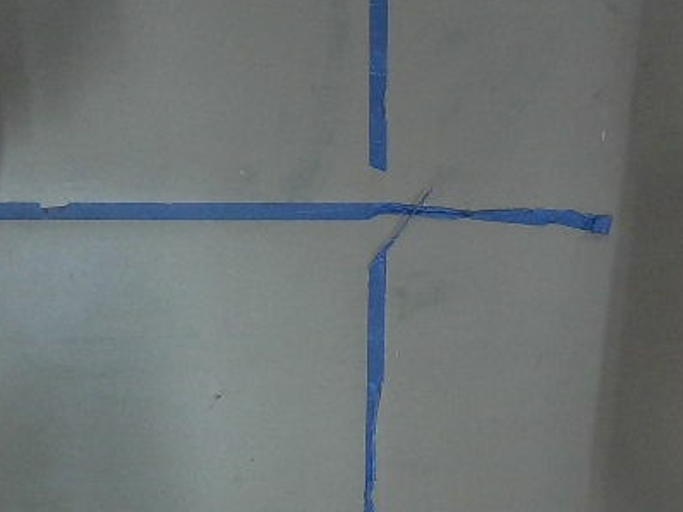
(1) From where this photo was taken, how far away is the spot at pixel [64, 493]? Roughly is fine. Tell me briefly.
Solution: Maybe 471 mm.
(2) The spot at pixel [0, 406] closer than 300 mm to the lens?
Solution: nope
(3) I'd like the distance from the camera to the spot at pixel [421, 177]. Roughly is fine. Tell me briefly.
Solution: 448 mm or so.
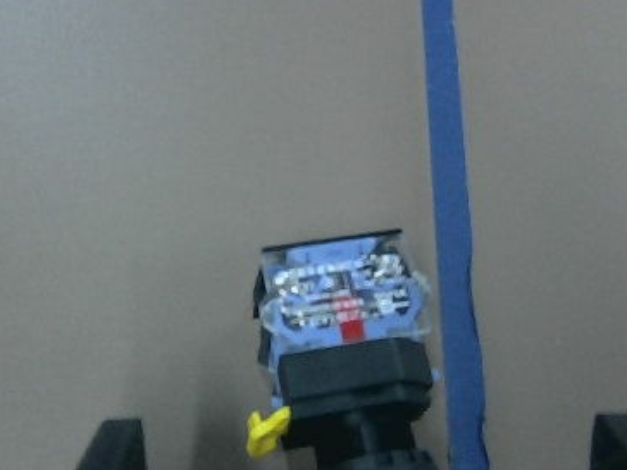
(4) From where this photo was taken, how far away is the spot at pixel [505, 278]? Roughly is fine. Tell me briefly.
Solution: Maybe 208 mm.
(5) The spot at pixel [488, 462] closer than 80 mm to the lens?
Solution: nope
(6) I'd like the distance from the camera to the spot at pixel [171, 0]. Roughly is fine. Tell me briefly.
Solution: 234 mm or so.
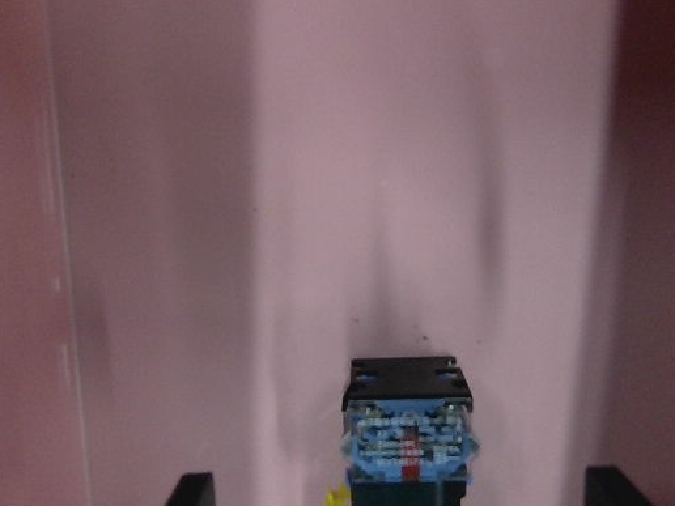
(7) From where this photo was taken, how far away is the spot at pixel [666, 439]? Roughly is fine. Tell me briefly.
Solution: Maybe 190 mm.
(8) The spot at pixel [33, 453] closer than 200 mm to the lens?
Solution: yep
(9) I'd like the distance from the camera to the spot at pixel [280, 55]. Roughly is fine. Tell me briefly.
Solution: 168 mm or so.
